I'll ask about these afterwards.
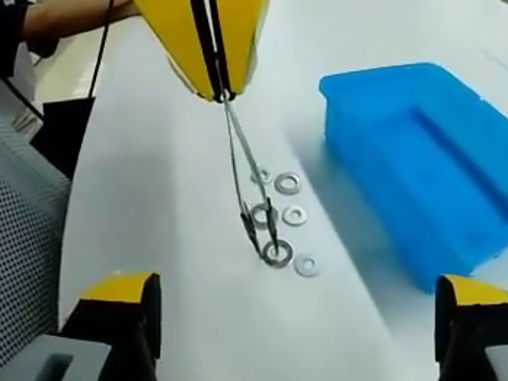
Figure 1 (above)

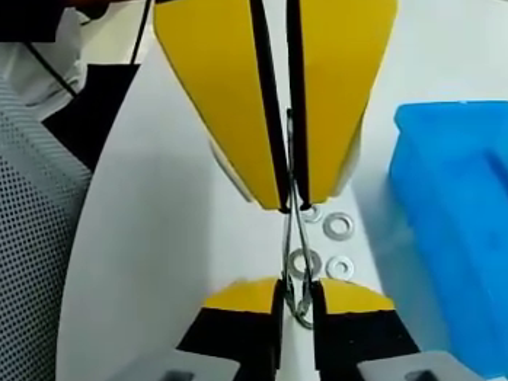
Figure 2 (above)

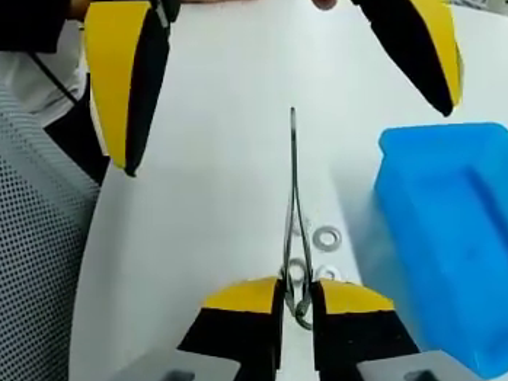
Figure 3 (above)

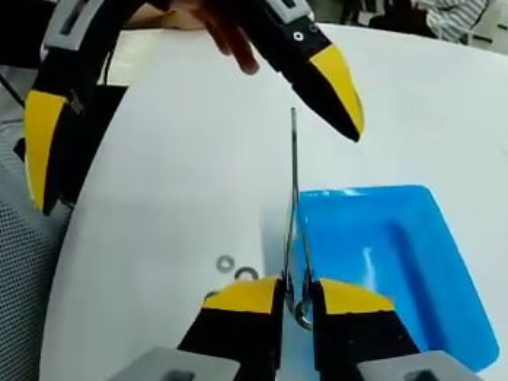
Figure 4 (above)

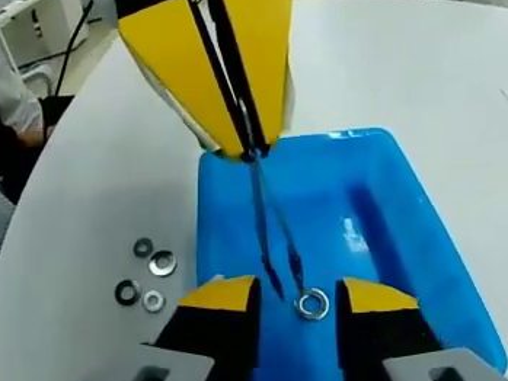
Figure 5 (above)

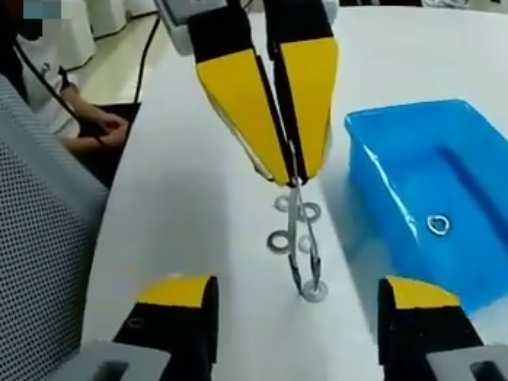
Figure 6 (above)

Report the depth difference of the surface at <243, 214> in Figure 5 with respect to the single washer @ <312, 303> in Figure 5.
46 mm.
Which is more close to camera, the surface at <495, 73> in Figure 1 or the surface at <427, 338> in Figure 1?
The surface at <427, 338> in Figure 1.
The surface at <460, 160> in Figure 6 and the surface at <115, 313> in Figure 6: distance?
307 mm.
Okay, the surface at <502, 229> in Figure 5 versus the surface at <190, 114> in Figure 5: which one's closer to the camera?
The surface at <190, 114> in Figure 5.
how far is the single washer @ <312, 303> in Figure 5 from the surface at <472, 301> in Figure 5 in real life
89 mm.
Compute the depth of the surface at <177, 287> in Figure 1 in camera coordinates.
172 mm.
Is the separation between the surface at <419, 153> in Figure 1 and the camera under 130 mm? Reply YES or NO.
NO.
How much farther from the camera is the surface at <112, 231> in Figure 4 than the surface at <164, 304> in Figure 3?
88 mm.
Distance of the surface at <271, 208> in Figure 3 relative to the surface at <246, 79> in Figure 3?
177 mm.
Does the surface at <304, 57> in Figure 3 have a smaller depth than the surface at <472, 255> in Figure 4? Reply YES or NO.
NO.
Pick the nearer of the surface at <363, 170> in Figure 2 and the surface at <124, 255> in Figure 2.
The surface at <124, 255> in Figure 2.
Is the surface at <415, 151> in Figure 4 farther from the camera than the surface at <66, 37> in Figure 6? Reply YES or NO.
NO.
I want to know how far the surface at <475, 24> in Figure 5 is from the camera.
451 mm.
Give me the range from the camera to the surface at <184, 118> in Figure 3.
290 mm.
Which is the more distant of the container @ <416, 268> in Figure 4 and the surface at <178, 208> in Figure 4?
The surface at <178, 208> in Figure 4.
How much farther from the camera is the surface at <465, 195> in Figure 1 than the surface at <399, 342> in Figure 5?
124 mm.
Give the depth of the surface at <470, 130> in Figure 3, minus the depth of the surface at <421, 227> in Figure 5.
41 mm.
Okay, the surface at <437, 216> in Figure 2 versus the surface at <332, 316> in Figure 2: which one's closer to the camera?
The surface at <332, 316> in Figure 2.
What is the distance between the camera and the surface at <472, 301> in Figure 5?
107 mm.
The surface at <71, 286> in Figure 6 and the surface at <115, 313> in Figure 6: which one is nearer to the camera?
The surface at <115, 313> in Figure 6.
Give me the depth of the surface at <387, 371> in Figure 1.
127 mm.
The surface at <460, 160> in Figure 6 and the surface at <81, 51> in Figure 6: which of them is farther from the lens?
The surface at <81, 51> in Figure 6.
